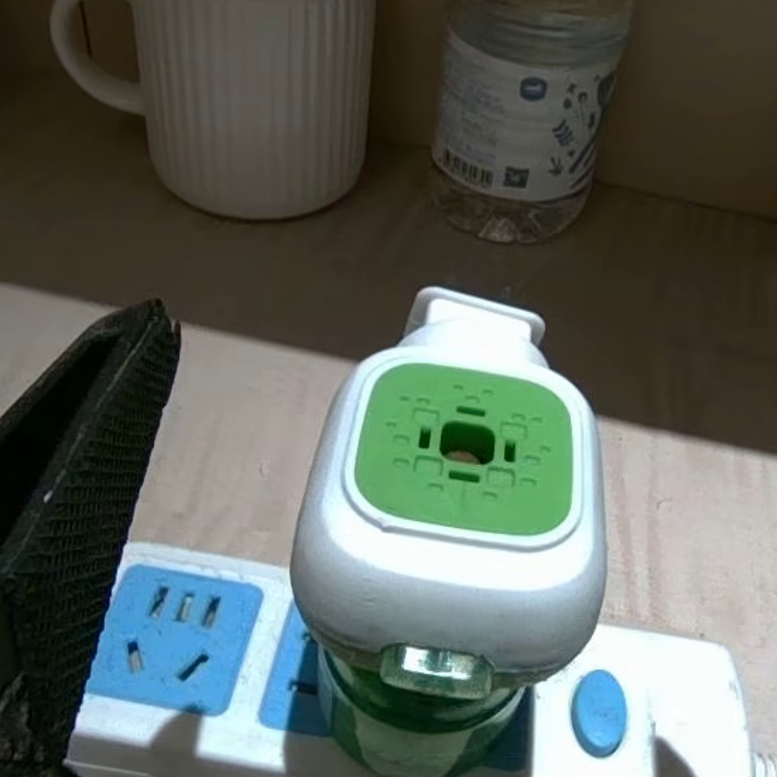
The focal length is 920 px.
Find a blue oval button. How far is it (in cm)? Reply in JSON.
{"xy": [599, 702], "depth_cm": 20.5}
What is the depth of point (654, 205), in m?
0.42
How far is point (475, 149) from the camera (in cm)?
35.6
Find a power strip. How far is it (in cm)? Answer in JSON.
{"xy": [197, 724], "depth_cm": 19.5}
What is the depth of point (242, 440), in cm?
29.1
